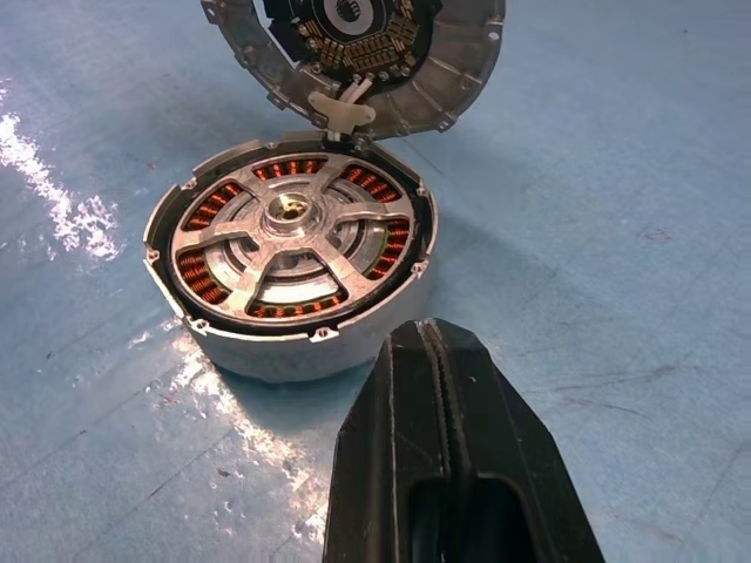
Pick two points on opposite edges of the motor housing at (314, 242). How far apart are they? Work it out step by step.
Actual size ≈ 9.2 cm
Opposite edges: (187, 328), (416, 175)
Size in pixels = √((416 - 187)² + (328 - 175)²) = 275 px
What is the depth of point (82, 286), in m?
0.18
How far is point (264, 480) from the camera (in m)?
0.14
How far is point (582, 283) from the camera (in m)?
0.17
